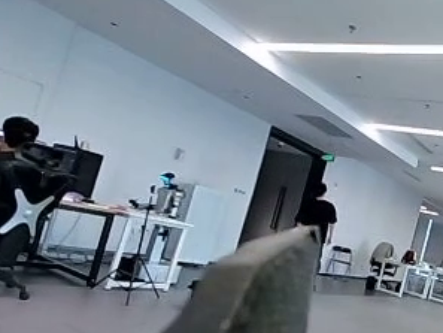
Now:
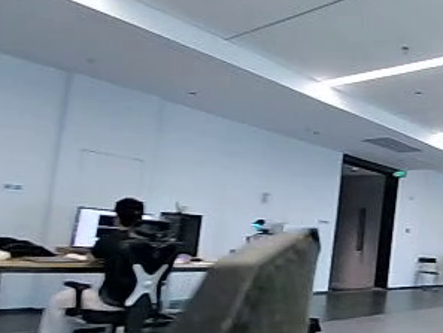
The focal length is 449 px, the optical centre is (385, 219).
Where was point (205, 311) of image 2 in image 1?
on the gripper
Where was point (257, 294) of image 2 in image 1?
on the gripper
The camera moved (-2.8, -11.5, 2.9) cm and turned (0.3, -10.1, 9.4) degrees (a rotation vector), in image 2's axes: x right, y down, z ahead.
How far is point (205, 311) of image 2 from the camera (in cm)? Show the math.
In image 1: it moves with the camera, so can't triangulate
Depth by eye ~ 6.4 cm
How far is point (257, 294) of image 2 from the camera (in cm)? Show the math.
In image 1: it moves with the camera, so can't triangulate
Depth by eye ~ 6.9 cm
